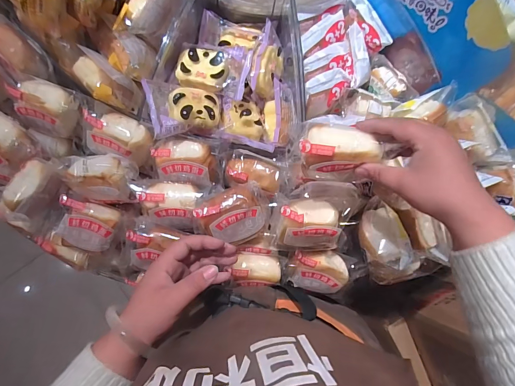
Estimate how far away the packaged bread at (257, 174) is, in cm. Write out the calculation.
Opposite edges: (224, 166), (281, 178)
Physical size ≈ 9.5 cm
Size in pixels = √((281 − 224)² + (178 − 166)²) = 58 px
Focal length ≈ 320 px
Distance from the camera = focal length × physical size ÷ size in pixels = 320 × 9.5 ÷ 58 = 52.4 cm
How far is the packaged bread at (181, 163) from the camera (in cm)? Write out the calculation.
Opposite edges: (151, 153), (219, 162)
Physical size ≈ 10.8 cm
Size in pixels = √((219 − 151)² + (162 − 153)²) = 69 px
Distance from the camera = focal length × physical size ÷ size in pixels = 320 × 10.8 ÷ 69 = 50.1 cm
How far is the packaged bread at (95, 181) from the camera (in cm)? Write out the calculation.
Opposite edges: (61, 173), (138, 173)
Physical size ≈ 11.9 cm
Size in pixels = 138 − 61 = 77 px
Distance from the camera = focal length × physical size ÷ size in pixels = 320 × 11.9 ÷ 77 = 49.5 cm
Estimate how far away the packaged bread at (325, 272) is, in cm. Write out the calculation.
Opposite edges: (284, 271), (366, 271)
Physical size ≈ 13.5 cm
Size in pixels = 366 − 284 = 82 px
Distance from the camera = focal length × physical size ÷ size in pixels = 320 × 13.5 ÷ 82 = 52.7 cm
